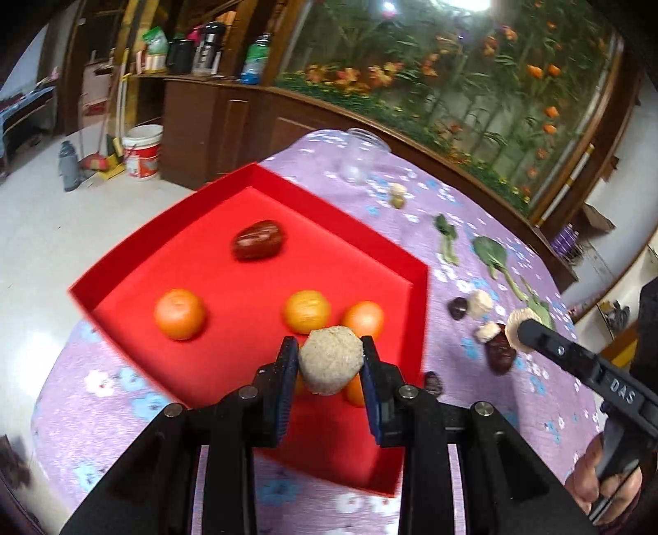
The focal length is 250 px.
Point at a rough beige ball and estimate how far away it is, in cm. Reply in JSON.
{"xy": [331, 366], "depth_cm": 9.8}
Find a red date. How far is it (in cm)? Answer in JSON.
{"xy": [258, 246], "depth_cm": 20.1}
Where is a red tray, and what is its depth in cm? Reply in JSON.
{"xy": [230, 284], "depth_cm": 19.1}
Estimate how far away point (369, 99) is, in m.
1.095
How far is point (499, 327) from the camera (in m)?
0.261
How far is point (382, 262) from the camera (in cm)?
28.5
